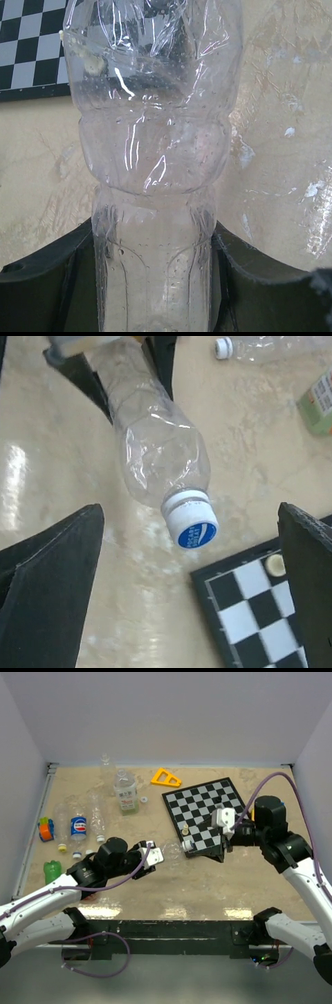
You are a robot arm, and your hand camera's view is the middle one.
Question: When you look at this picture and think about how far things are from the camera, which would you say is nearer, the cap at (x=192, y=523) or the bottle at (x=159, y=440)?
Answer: The cap is closer.

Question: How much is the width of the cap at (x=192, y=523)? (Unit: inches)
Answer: 1.1 in or so.

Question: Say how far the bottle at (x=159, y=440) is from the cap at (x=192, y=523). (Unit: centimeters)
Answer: Somewhere around 6.5 cm.

